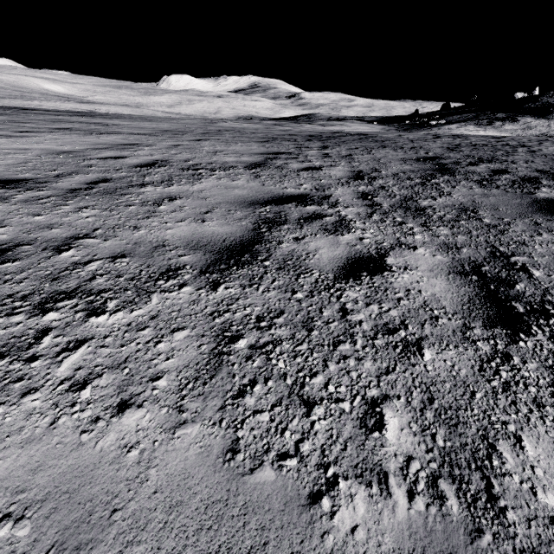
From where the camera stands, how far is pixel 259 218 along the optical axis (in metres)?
3.30

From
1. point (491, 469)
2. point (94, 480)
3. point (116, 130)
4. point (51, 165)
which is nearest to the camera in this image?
point (94, 480)

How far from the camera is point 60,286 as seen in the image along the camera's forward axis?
1.96 m

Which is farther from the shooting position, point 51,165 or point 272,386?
point 51,165

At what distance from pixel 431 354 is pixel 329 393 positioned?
71 cm

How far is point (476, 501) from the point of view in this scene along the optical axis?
1028mm

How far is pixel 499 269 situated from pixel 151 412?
3007 millimetres

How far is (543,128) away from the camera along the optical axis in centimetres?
2839

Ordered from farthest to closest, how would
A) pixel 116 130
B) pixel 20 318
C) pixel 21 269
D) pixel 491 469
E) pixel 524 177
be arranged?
1. pixel 116 130
2. pixel 524 177
3. pixel 21 269
4. pixel 20 318
5. pixel 491 469

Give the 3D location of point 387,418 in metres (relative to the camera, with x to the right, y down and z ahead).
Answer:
(0.51, 0.65, 1.28)

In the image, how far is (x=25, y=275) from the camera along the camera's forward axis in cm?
204

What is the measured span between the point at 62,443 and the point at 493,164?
897 centimetres

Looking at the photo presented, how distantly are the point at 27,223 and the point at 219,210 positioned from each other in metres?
1.94

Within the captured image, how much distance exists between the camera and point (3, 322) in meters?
1.64

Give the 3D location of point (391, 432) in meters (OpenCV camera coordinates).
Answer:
(0.51, 0.69, 1.23)

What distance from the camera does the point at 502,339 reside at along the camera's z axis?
1.78 meters

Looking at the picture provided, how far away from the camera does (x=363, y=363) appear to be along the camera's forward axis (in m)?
1.55

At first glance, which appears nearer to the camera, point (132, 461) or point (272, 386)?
point (132, 461)

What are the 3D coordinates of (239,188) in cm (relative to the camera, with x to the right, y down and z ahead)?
(-59, -139, 435)

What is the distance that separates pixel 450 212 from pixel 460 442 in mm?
3474

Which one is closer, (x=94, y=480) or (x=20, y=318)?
(x=94, y=480)

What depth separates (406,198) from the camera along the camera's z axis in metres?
4.37

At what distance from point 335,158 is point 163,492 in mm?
7573
